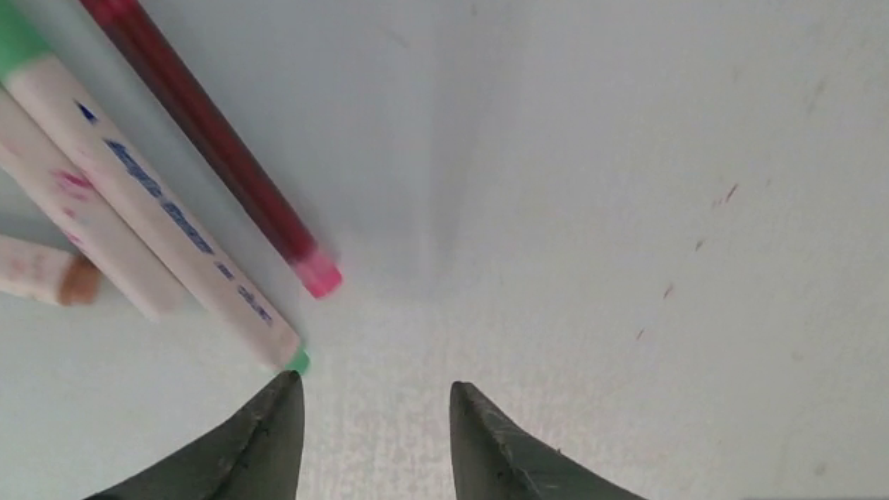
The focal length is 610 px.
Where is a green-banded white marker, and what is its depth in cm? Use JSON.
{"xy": [61, 108], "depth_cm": 12.5}
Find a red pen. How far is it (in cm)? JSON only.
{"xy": [127, 28], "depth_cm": 12.3}
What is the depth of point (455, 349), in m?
0.173
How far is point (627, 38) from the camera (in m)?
0.146
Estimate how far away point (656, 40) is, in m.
0.147
